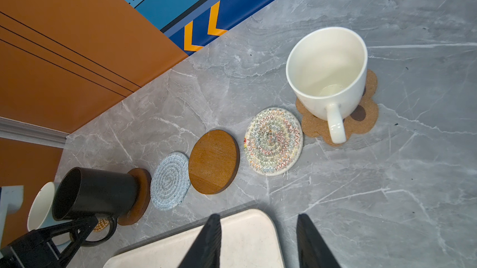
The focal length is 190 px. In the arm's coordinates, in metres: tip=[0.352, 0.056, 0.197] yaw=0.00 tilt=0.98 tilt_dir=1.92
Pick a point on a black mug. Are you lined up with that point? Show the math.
Black mug: at (93, 191)
Where the gripper would land, going straight down: (324, 213)
Gap right in the picture ~ -0.358 m
Gap up in the picture ~ 0.031 m
Picture right, in the arm's axes = (cos(yaw), sin(yaw)) = (cos(0.00), sin(0.00)) = (1.000, 0.000)
Picture up, in the arm's axes = (-sin(yaw), cos(yaw)) = (0.000, 1.000)
Move = gap right * picture right + gap up * picture up = -0.358 * (1.000, 0.000) + 0.031 * (0.000, 1.000) = (-0.358, 0.031) m
Target = tip + move = (0.352, 0.056) + (-0.358, 0.031) = (-0.006, 0.087) m
Length of the move = sqrt((-0.358)**2 + 0.031**2) = 0.359 m
Lined up (within 0.02 m)? 0.359 >= 0.02, so no
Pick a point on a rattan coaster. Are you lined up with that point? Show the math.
Rattan coaster: at (360, 122)
Where the gripper would land, going straight down: (324, 213)
Gap right in the picture ~ 0.064 m
Gap up in the picture ~ 0.105 m
Picture right, in the arm's axes = (cos(yaw), sin(yaw)) = (cos(0.00), sin(0.00)) = (1.000, 0.000)
Picture up, in the arm's axes = (-sin(yaw), cos(yaw)) = (0.000, 1.000)
Move = gap right * picture right + gap up * picture up = 0.064 * (1.000, 0.000) + 0.105 * (0.000, 1.000) = (0.064, 0.105) m
Target = tip + move = (0.352, 0.056) + (0.064, 0.105) = (0.416, 0.161) m
Length of the move = sqrt(0.064**2 + 0.105**2) = 0.123 m
Lined up (within 0.02 m)? 0.123 >= 0.02, so no
